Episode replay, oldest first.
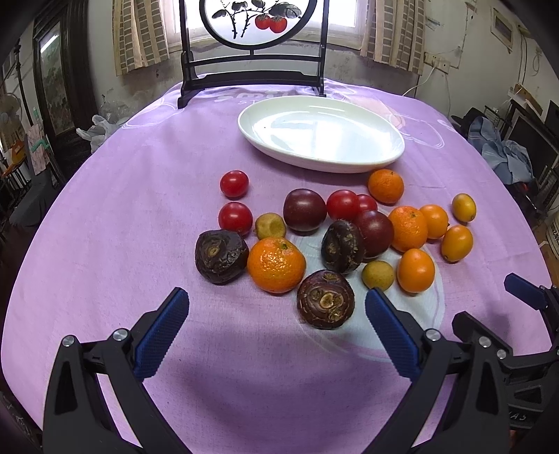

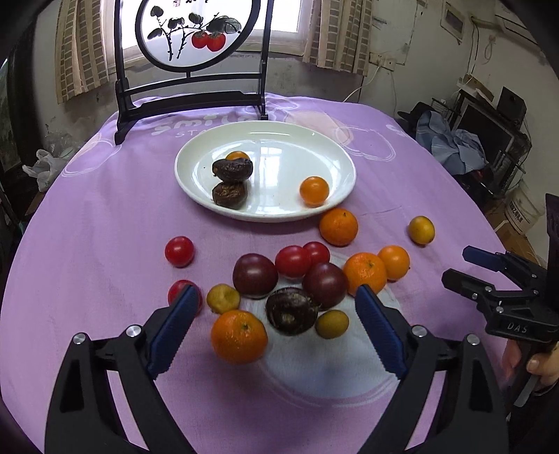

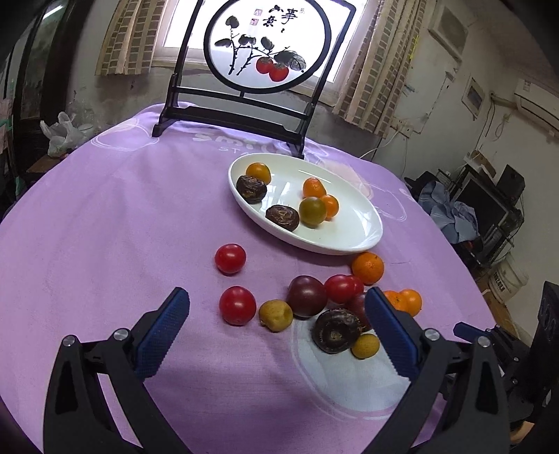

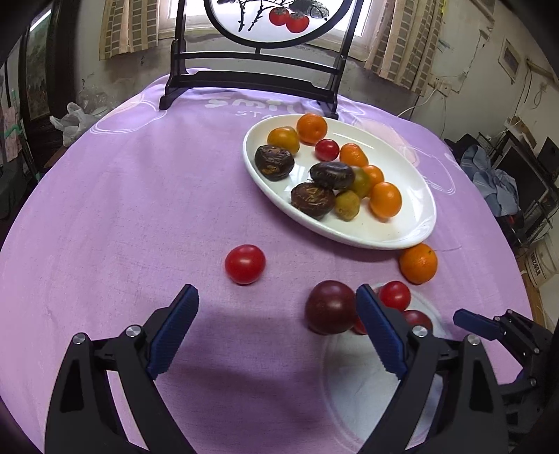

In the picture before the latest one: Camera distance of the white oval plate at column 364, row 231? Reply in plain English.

The white oval plate at column 364, row 231 has a depth from the camera of 33.0 centimetres.

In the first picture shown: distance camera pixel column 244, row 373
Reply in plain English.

Pixel column 244, row 373 is at a depth of 12.3 centimetres.

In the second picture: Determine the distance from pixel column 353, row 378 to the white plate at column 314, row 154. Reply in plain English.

The actual distance between pixel column 353, row 378 and the white plate at column 314, row 154 is close to 32.9 centimetres.

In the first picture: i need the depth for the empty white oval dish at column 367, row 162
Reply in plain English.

The z-distance from the camera to the empty white oval dish at column 367, row 162 is 21.1 centimetres.

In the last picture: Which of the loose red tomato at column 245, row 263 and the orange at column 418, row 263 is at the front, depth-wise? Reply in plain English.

Looking at the loose red tomato at column 245, row 263 and the orange at column 418, row 263, the camera sits closer to the loose red tomato.

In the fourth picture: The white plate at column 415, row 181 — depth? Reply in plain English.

In camera coordinates, the white plate at column 415, row 181 has a depth of 26.3 centimetres.

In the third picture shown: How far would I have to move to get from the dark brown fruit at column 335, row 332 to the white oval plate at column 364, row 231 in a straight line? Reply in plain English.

The 3D distance between the dark brown fruit at column 335, row 332 and the white oval plate at column 364, row 231 comes to 20.7 centimetres.

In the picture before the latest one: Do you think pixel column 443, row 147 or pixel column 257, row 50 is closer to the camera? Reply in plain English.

Comparing pixel column 443, row 147 and pixel column 257, row 50, the smaller distance from the camera belongs to pixel column 257, row 50.

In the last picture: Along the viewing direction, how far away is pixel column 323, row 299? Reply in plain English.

The image puts pixel column 323, row 299 at a depth of 13.3 centimetres.

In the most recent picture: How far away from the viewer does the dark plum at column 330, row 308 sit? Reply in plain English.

The distance from the camera to the dark plum at column 330, row 308 is 12.9 centimetres.

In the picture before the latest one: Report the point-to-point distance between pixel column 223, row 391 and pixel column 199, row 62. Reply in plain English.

Pixel column 223, row 391 and pixel column 199, row 62 are 121.3 centimetres apart.

